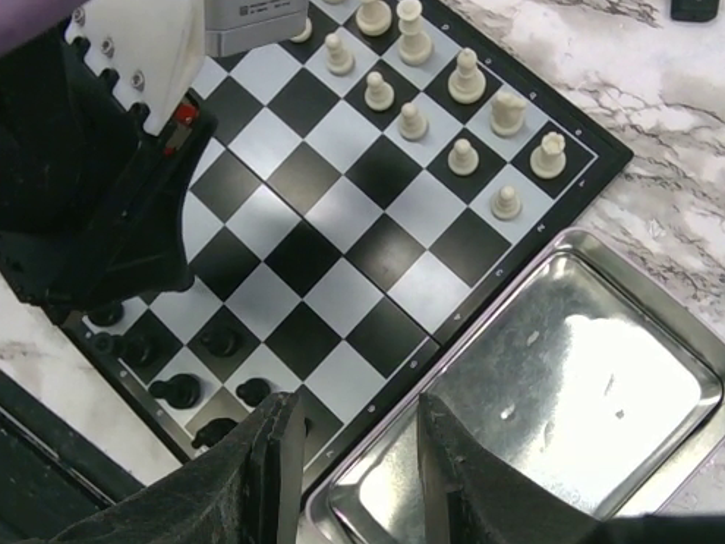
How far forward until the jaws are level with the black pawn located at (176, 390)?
11.0 centimeters.
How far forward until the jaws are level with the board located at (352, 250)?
17.1 centimeters.
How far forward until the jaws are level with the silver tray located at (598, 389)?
10.4 centimeters.
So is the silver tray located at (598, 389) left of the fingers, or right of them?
Right.
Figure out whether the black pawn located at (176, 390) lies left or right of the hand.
Left.
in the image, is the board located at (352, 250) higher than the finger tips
Yes.
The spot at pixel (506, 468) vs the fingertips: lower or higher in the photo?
Lower.
